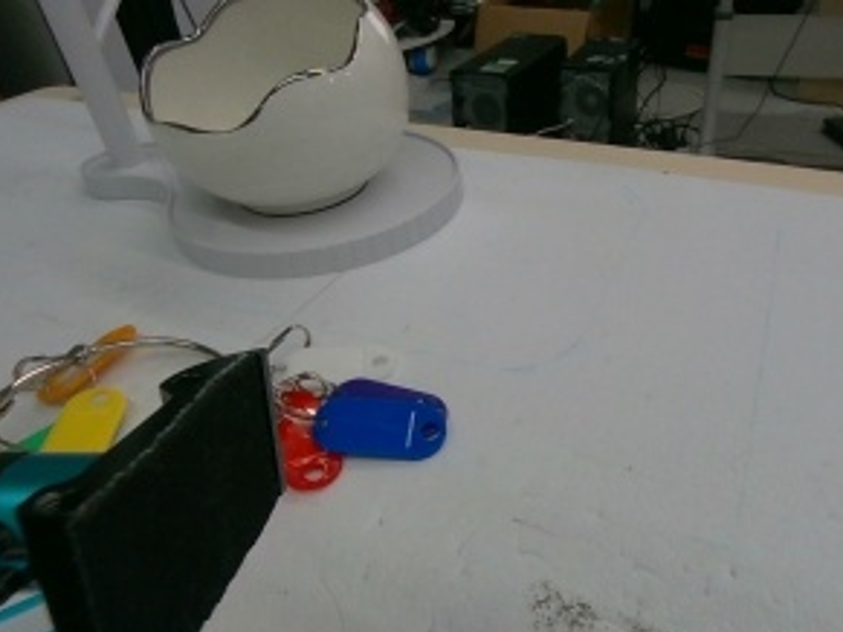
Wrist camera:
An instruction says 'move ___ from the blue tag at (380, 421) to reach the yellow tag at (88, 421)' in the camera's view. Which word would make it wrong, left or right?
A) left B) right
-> B)
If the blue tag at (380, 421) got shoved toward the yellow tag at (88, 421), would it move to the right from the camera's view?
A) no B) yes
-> A)
